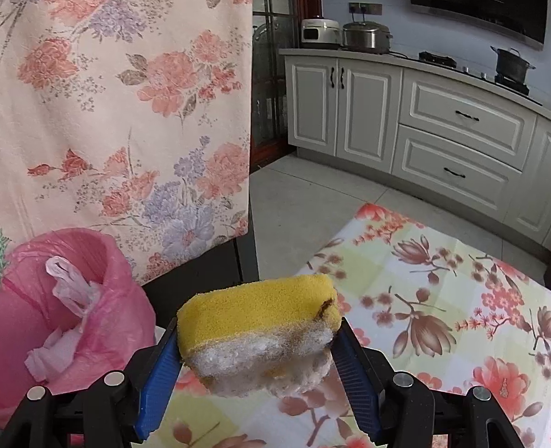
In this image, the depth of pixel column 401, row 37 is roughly 146 centimetres.
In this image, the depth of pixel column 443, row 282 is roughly 28 centimetres.
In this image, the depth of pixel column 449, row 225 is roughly 134 centimetres.
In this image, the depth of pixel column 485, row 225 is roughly 129 centimetres.
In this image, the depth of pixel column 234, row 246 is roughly 71 centimetres.
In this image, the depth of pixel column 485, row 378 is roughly 18 centimetres.
